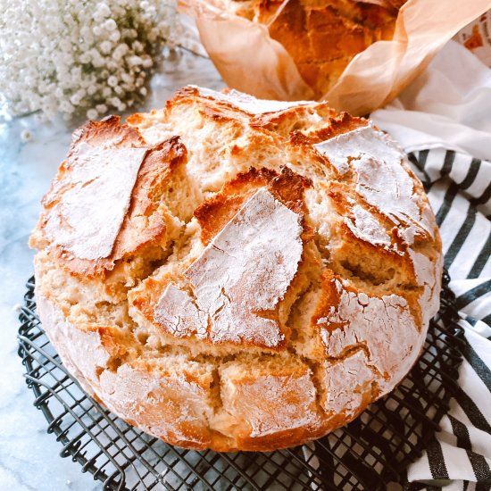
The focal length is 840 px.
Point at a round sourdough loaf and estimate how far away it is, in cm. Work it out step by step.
Location: (237, 269)
Endpoints: (37, 258), (437, 279)
Apparent span = sqrt((437 - 37)^2 + (279 - 258)^2) = 401 px
Real span: about 21.5 cm
Depth = focal length * real span / apparent span = 840 * 21.5 / 401 = 45.0 cm
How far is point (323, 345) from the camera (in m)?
0.425
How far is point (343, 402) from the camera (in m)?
0.434
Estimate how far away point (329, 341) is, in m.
0.426
